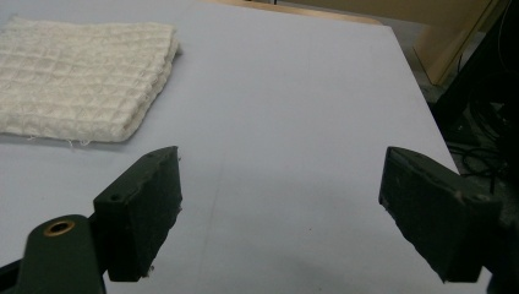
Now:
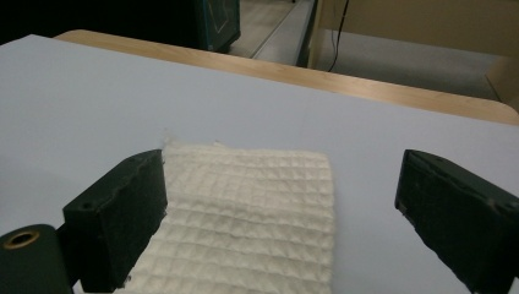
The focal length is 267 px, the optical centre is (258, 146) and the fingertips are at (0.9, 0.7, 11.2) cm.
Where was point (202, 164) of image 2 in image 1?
[45, 35]
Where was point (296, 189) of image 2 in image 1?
[135, 47]
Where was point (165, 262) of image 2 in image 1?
out of view
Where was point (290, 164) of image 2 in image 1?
[133, 29]
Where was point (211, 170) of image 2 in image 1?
[52, 38]
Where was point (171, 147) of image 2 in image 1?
[15, 23]
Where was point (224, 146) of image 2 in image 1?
[74, 23]
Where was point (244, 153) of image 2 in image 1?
[91, 26]
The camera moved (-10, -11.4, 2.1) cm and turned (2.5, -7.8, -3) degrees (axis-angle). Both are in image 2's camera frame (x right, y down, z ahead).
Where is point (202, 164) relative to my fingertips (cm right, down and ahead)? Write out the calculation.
Match in image 1: (45, 35)
Lens distortion: small
Without the rotation = (45, 35) rotated by (-2.5, 7.8, 3) degrees = (107, 49)
Disparity in y = 49 - 164 = -115 px
Pixels from centre = 49 - 146 = -97 px
Depth = (focal length × move down - pixels from centre × move ahead) / disparity = (267 × (-11.4) - (-97) × 2.1) / (-115) = (-3043.8 - (-203.7)) / (-115) = -2840.1 / (-115) = 24.7 cm
Right of the camera = (x - centre x) × depth / focal length = (202 - 258) × 24.7 / 267 = -5.2 cm
Down from the camera = (y - centre y) × depth / focal length = (164 - 146) × 24.7 / 267 = 1.7 cm
From the fingertips = (right, down, depth) - fingertips = (-5.2, 1.7, 24.7) - (0.9, 0.7, 11.2) = (-6.1, 1.0, 13.5) cm
Would closing now pinch that exact spot? no
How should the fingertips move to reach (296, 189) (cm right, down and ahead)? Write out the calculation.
Match in image 1: (135, 47)
Lens distortion: small
Without the rotation = (135, 47) rotated by (-2.5, 7.8, 3) degrees = (183, 60)
Disparity in y = 60 - 189 = -129 px
Pixels from centre = 60 - 146 = -86 px
Depth = (focal length × move down - pixels from centre × move ahead) / disparity = (267 × (-11.4) - (-86) × 2.1) / (-129) = (-3043.8 - (-180.6)) / (-129) = -2863.2 / (-129) = 22.2 cm
Right of the camera = (x - centre x) × depth / focal length = (296 - 258) × 22.2 / 267 = 3.2 cm
Down from the camera = (y - centre y) × depth / focal length = (189 - 146) × 22.2 / 267 = 3.6 cm
From the fingertips = (right, down, depth) - fingertips = (3.2, 3.6, 22.2) - (0.9, 0.7, 11.2) = (2.3, 2.9, 11.0) cm
Would closing now pinch that exact spot? no
